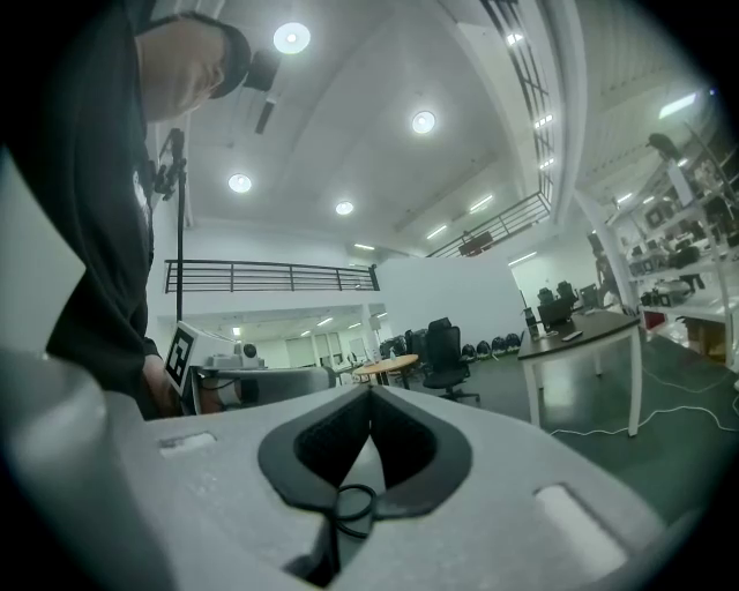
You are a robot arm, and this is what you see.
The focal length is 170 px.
point (248, 233) depth (from camera) (feet):
8.3
additional distance point (400, 319) beyond point (297, 214) (feet):
2.9
depth reading for point (364, 195) (feet):
8.9
estimated depth of point (381, 396) (feet):
0.3
point (248, 233) → point (364, 195) length (feet):
6.8
depth at point (393, 299) (feet):
12.2
point (400, 319) distance from point (458, 204) (feet):
9.3
